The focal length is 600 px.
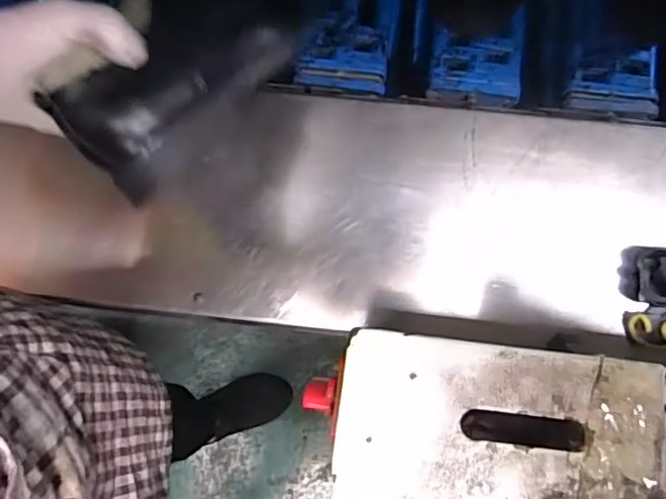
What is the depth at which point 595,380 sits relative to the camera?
1.236 ft

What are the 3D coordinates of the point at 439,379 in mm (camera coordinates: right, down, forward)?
(69, 84, 384)

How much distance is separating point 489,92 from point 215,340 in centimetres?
84.2

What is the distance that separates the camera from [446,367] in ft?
1.263

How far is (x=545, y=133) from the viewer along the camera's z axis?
562 mm

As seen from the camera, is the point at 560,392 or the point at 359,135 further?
the point at 359,135

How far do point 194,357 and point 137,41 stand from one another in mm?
942

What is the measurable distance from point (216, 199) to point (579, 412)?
37.6 centimetres

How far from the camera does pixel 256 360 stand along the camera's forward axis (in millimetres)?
1252

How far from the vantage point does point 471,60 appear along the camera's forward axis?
61.4cm

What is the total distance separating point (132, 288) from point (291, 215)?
0.537 ft

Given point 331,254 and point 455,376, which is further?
point 331,254

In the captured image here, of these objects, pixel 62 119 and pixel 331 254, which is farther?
pixel 331 254

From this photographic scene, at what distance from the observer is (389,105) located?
57.8 cm

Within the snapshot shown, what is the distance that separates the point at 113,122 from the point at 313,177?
20.3 cm

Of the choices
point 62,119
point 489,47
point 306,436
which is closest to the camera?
point 62,119

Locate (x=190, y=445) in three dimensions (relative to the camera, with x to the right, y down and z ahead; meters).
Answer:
(-0.248, 0.343, 1.061)

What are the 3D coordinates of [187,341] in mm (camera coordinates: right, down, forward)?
(-301, 192, 1263)

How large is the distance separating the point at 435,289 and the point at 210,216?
0.226 metres

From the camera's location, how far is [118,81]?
420mm

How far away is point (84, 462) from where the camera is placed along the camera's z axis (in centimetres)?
40.6

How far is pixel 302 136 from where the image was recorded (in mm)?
581

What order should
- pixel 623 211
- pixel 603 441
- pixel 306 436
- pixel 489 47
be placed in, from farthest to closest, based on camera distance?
pixel 306 436 > pixel 489 47 > pixel 623 211 > pixel 603 441
